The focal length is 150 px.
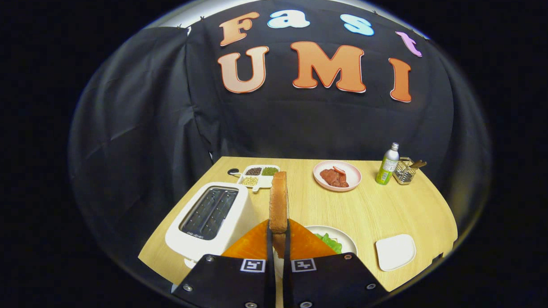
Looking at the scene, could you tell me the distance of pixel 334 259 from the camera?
0.192 feet

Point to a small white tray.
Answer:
[396, 252]

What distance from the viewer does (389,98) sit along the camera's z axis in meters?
0.528

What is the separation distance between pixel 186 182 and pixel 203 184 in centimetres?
40.7

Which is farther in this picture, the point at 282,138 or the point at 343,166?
the point at 282,138

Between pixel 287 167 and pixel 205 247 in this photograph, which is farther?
pixel 287 167

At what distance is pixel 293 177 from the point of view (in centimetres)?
58.7

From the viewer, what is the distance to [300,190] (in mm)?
504

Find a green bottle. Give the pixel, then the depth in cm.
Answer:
(388,165), 43.6 cm

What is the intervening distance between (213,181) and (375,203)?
2.111ft

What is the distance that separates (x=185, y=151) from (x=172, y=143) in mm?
118

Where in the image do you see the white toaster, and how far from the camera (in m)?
(209, 217), 0.214 m

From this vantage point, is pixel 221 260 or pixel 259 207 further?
pixel 259 207

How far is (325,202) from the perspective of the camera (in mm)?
437

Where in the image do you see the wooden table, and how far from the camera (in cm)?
[382, 208], 35.7 cm

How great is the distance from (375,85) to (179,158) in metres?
1.205

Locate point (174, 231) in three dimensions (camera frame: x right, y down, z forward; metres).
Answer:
(-0.175, 0.150, 0.173)

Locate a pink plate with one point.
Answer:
[354,176]

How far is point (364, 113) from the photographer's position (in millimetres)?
624

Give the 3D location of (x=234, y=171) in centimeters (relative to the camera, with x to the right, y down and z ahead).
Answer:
(-17.9, 9.1, 63.8)

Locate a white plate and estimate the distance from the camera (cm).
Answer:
[345, 239], 26.9 cm

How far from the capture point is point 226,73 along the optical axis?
700 millimetres

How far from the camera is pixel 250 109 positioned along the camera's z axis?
795mm
